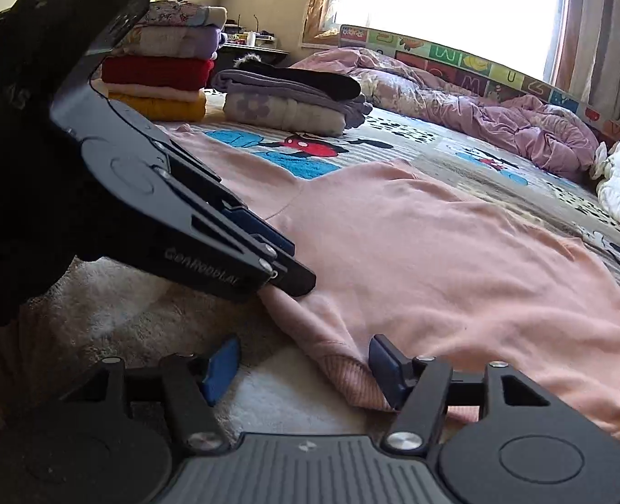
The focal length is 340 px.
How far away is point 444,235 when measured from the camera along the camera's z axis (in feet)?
0.90

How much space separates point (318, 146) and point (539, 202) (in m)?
0.42

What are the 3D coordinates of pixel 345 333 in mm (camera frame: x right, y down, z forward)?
(17, 40, 162)

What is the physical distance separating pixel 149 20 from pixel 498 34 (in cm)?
186.0

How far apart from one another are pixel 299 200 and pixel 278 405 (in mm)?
178

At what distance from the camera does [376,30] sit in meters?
1.59

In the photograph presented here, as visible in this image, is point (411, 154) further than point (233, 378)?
Yes

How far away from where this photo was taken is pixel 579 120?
3.734 ft

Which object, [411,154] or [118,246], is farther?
[411,154]

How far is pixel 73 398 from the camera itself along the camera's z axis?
0.06 metres

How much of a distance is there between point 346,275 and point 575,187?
1248mm

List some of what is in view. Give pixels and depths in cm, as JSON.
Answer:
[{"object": "rumpled lilac quilt", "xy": [483, 110], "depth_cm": 133.1}]

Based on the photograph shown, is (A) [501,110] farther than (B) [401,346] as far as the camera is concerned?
Yes

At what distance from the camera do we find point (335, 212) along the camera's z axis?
0.884ft

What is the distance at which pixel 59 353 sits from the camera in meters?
0.12

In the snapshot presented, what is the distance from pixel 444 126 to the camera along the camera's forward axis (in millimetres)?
1330

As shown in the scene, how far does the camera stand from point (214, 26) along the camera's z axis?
0.44m

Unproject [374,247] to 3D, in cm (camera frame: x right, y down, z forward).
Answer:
(4.6, -0.4, 23.8)
